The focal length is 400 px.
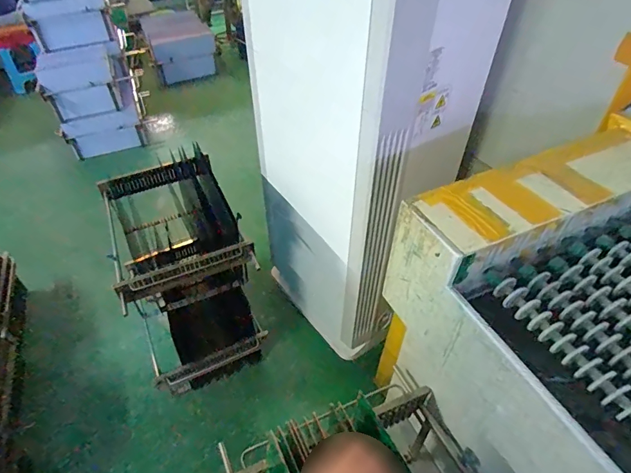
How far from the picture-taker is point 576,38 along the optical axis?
38.62 inches

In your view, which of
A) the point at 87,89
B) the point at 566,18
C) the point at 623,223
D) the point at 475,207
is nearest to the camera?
the point at 475,207

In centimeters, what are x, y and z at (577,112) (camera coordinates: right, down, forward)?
(63.3, -30.3, 103.6)

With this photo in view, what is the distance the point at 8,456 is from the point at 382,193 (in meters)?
1.531

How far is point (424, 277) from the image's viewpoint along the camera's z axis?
2.276 ft

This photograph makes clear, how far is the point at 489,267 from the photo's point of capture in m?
0.694

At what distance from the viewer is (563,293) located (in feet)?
2.139

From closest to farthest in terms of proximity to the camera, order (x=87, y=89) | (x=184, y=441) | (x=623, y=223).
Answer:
1. (x=623, y=223)
2. (x=184, y=441)
3. (x=87, y=89)

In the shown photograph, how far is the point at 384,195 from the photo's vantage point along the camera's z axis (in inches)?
42.40

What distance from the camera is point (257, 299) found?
73.06 inches

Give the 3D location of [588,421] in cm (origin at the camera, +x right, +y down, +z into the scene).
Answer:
(35.1, 24.0, 55.3)

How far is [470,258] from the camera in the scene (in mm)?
635

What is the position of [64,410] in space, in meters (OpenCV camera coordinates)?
(-0.972, 0.672, 1.460)

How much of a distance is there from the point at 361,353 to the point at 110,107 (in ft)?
7.071

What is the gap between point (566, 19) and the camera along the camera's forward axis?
3.204 feet

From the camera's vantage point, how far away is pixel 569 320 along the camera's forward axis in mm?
626

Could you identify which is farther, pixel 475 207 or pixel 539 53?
pixel 539 53

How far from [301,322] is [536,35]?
1.291 metres

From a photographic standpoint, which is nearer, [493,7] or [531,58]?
[493,7]

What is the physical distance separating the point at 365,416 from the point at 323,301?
0.964 metres

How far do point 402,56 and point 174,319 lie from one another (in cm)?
109.6

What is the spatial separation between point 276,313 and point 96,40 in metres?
2.018

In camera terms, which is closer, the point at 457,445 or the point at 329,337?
the point at 457,445
